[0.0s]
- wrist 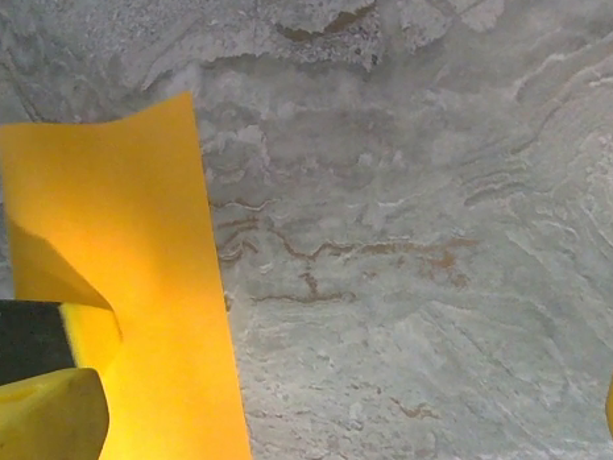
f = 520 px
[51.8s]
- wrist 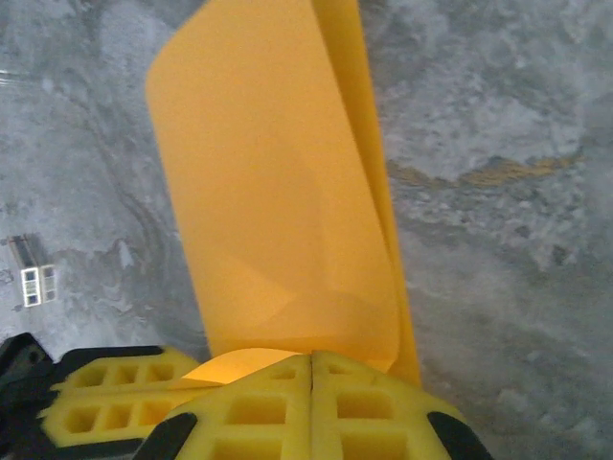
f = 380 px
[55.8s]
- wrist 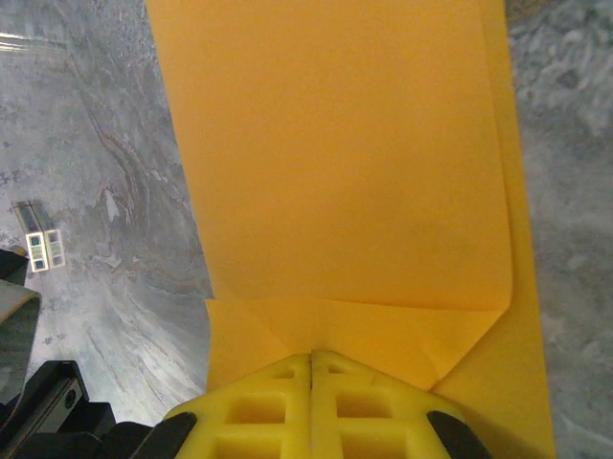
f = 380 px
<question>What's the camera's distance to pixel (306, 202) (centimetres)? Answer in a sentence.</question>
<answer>It's about 8.8 cm away.</answer>
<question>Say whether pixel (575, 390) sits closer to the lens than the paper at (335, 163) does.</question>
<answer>Yep.</answer>
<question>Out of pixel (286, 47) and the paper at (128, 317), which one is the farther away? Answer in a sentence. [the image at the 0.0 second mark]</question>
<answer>My answer is the paper at (128, 317).</answer>
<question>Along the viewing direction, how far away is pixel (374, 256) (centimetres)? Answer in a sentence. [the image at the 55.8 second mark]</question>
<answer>The camera is 7.7 cm from pixel (374, 256).</answer>
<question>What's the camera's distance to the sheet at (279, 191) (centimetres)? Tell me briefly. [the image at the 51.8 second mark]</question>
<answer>11.4 cm or so.</answer>
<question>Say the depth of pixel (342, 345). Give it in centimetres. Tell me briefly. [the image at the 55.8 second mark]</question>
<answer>Close to 8.8 cm.</answer>
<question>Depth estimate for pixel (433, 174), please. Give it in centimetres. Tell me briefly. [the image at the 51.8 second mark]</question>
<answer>Maybe 7.8 cm.</answer>
